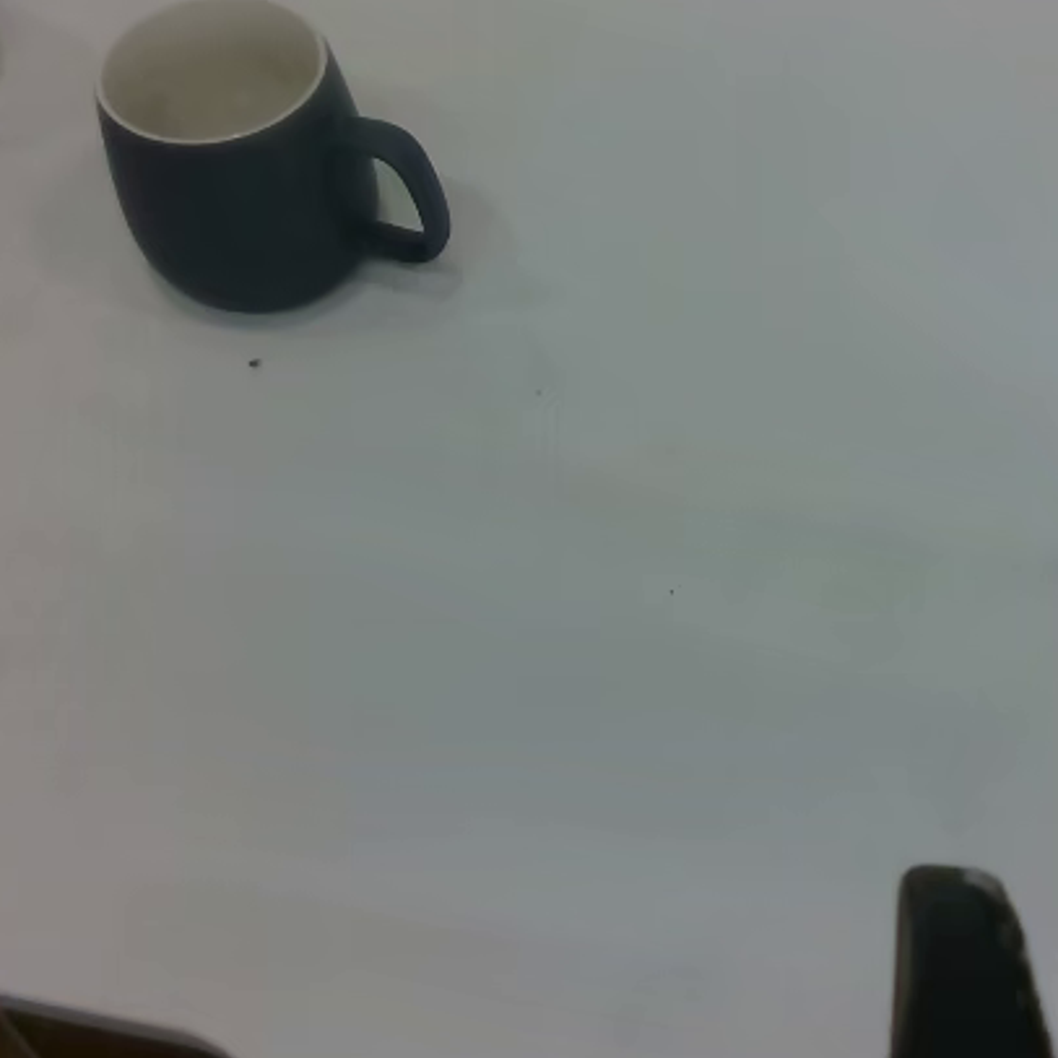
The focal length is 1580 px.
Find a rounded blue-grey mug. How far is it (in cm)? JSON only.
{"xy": [245, 170], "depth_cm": 54.2}
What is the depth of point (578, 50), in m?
0.69
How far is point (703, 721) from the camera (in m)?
0.52
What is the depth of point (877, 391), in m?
0.59
